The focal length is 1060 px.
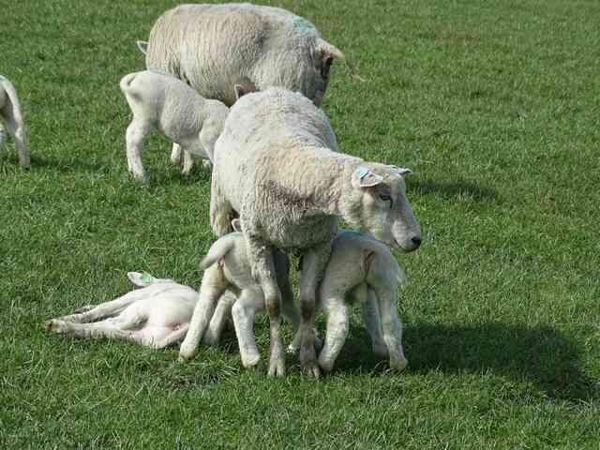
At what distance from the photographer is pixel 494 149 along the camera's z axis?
11.5 m

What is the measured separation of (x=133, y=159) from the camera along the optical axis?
9.20 m

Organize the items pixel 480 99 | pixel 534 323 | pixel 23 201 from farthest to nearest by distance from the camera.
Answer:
1. pixel 480 99
2. pixel 23 201
3. pixel 534 323

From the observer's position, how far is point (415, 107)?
1309 centimetres

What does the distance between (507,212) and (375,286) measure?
381 centimetres

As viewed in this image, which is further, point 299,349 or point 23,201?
point 23,201

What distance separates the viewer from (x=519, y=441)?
5.44 meters

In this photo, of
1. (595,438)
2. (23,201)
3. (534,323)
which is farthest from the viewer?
(23,201)

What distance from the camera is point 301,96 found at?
677 centimetres

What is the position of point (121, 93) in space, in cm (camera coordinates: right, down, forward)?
(-210, -155, 1251)

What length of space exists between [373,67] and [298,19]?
5.46 m

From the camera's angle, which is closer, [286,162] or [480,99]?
[286,162]

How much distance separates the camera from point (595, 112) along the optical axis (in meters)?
13.7

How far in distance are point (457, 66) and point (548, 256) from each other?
7.51 meters

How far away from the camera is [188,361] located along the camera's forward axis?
19.6ft

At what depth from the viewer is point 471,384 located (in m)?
5.93

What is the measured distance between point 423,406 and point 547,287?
2354 millimetres

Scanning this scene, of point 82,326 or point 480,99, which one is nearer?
point 82,326

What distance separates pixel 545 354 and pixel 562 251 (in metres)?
2.26

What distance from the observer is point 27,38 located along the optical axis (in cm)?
1471

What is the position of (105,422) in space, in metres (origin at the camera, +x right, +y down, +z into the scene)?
(-0.95, 0.96, 5.16)

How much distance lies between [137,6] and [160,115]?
888 cm

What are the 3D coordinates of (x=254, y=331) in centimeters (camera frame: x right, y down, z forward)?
(-28, 66, 654)
